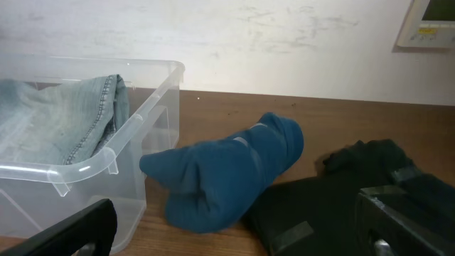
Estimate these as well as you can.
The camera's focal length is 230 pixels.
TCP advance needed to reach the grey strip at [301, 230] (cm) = 8.4
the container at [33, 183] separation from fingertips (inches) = 6.8
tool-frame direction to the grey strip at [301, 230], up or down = down
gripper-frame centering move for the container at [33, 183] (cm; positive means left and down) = [15.2, 4.4]
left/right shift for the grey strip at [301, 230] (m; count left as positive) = -0.070
